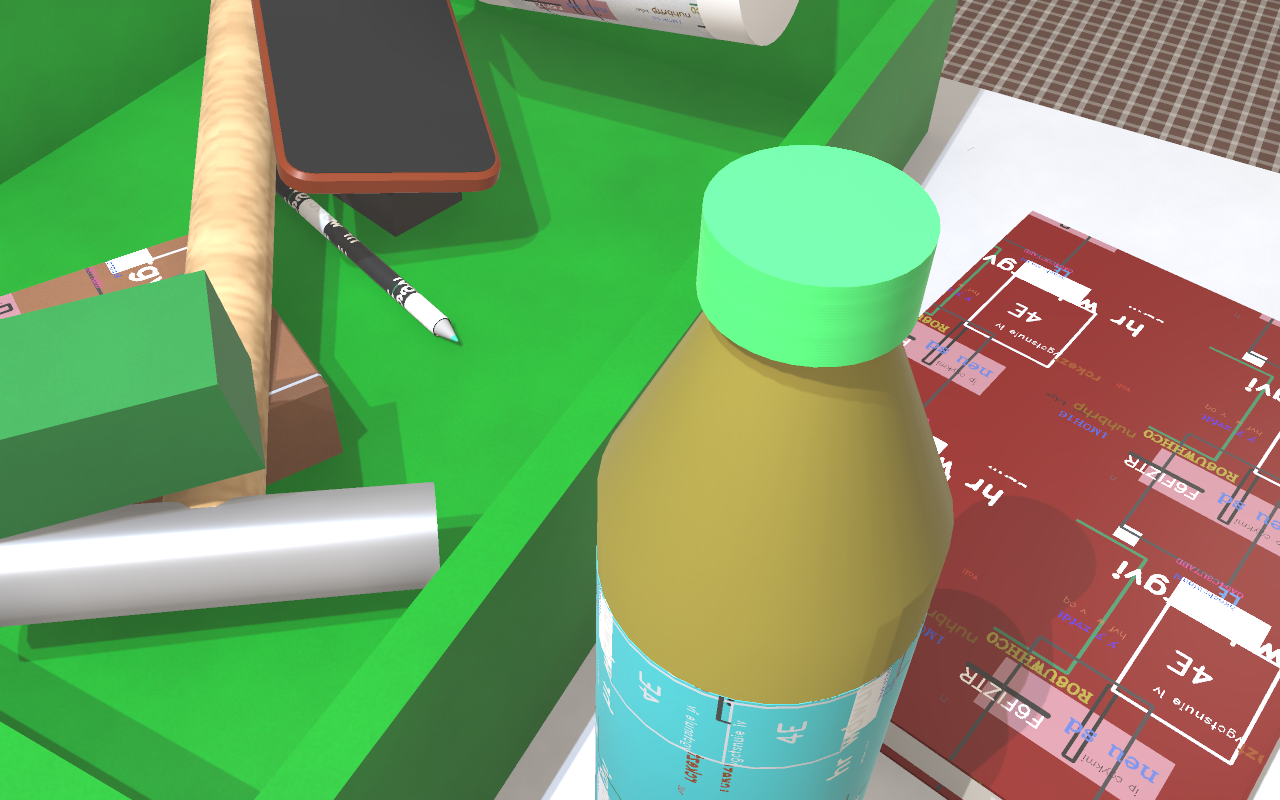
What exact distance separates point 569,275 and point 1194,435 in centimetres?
20.5

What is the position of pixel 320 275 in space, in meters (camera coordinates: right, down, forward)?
(-0.110, -0.043, 0.410)

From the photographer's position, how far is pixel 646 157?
466 millimetres

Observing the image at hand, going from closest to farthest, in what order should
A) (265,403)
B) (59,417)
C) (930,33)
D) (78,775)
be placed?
(78,775), (59,417), (265,403), (930,33)

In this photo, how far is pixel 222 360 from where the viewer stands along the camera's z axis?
265 mm

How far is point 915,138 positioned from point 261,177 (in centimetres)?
25.0

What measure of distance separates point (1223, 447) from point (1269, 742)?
0.319 feet

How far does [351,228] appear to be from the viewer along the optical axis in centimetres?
42.9

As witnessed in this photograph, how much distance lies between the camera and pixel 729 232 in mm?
147

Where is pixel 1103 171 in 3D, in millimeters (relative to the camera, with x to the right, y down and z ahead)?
(184, -91, 474)

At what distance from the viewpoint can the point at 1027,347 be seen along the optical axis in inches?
14.79

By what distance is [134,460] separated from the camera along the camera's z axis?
0.27 metres

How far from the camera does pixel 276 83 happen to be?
1.268 ft

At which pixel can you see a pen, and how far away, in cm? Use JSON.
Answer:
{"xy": [367, 261], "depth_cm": 40.6}

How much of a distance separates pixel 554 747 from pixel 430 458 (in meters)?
0.10

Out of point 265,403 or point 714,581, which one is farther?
point 265,403

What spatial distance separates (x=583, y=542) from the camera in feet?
0.90

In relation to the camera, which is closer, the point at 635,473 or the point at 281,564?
the point at 635,473
